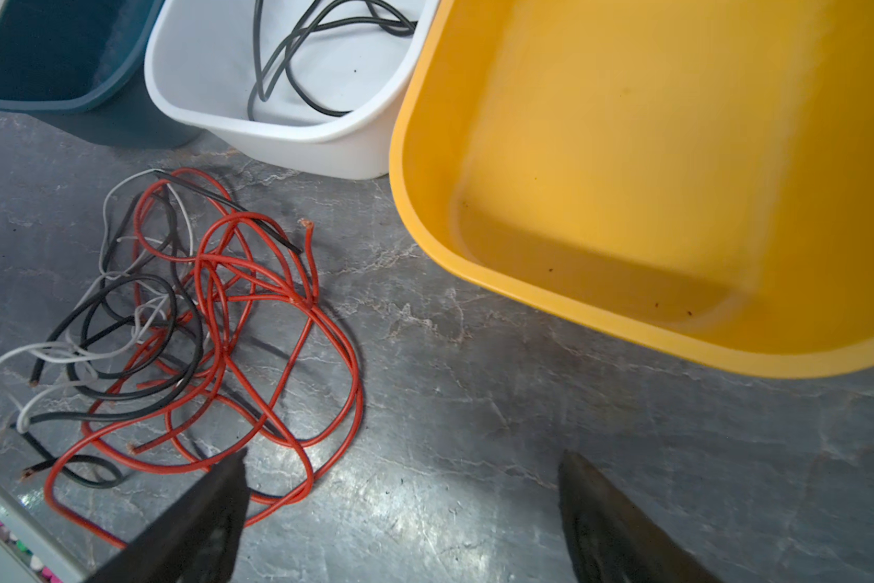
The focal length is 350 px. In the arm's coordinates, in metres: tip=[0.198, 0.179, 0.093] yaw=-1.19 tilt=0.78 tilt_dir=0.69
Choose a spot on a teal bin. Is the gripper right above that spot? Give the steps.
Teal bin: at (63, 57)
Spot straight below the gripper: (446, 428)
Offset right in the picture ~ -0.293 m
Offset up in the picture ~ 0.255 m
Picture right, in the arm's axes = (cos(yaw), sin(yaw)) = (cos(-1.19), sin(-1.19)) = (0.372, -0.928)
Picture up, in the arm's axes = (-sin(yaw), cos(yaw)) = (0.928, 0.372)
Move = offset right * picture right + offset up * picture up = -0.293 * (0.372, -0.928) + 0.255 * (0.928, 0.372) = (0.128, 0.367) m
Target = tip + move = (0.198, 0.179) + (0.128, 0.367) = (0.326, 0.546) m
Length of the move = sqrt(0.128**2 + 0.367**2) = 0.389 m
Lined up (within 0.02 m)? 0.389 >= 0.02, so no
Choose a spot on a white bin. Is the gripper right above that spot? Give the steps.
White bin: at (352, 64)
Spot straight below the gripper: (446, 428)
Offset right in the picture ~ -0.053 m
Offset up in the picture ~ 0.210 m
Picture right, in the arm's axes = (cos(yaw), sin(yaw)) = (cos(-1.19), sin(-1.19)) = (0.372, -0.928)
Picture up, in the arm's axes = (-sin(yaw), cos(yaw)) = (0.928, 0.372)
Move = offset right * picture right + offset up * picture up = -0.053 * (0.372, -0.928) + 0.210 * (0.928, 0.372) = (0.175, 0.127) m
Target = tip + move = (0.198, 0.179) + (0.175, 0.127) = (0.373, 0.306) m
Length of the move = sqrt(0.175**2 + 0.127**2) = 0.216 m
Lined up (within 0.02 m)? 0.216 >= 0.02, so no
